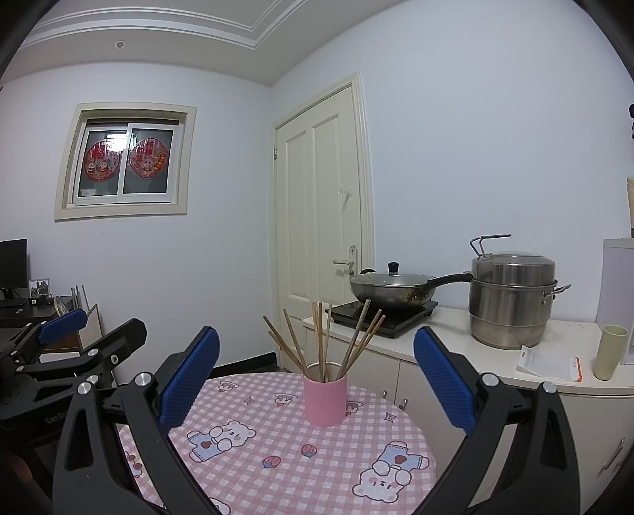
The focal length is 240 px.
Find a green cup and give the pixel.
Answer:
(610, 353)

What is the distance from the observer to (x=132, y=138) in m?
1.25

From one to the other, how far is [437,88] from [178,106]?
1.72 meters

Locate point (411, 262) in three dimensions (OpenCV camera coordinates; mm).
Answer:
(424, 14, 1030)

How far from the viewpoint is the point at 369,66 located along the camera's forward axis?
107.2cm

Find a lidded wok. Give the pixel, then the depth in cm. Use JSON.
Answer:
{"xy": [392, 289], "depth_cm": 70.4}

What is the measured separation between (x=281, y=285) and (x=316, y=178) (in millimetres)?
828

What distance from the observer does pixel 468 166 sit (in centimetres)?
78.7

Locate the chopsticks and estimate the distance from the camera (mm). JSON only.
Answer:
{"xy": [320, 336], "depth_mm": 470}

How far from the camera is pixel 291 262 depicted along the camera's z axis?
1.72m

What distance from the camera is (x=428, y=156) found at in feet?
3.01

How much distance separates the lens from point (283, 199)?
1763 mm

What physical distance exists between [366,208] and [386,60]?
0.88 m

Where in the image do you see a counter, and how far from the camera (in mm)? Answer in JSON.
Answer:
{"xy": [455, 340], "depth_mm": 573}

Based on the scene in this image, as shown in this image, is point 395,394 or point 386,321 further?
point 386,321

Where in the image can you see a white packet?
(549, 361)

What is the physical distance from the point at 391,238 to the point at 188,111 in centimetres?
169.1

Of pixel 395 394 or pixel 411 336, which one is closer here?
pixel 395 394

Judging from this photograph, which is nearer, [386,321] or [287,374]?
[287,374]

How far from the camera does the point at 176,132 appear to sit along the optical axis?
146.6 cm

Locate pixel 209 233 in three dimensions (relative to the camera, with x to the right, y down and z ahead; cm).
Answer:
(-74.8, -18.3, 162.1)

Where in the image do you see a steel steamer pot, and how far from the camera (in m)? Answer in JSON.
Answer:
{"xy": [510, 298], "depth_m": 0.444}

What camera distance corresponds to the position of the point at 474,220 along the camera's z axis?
795mm
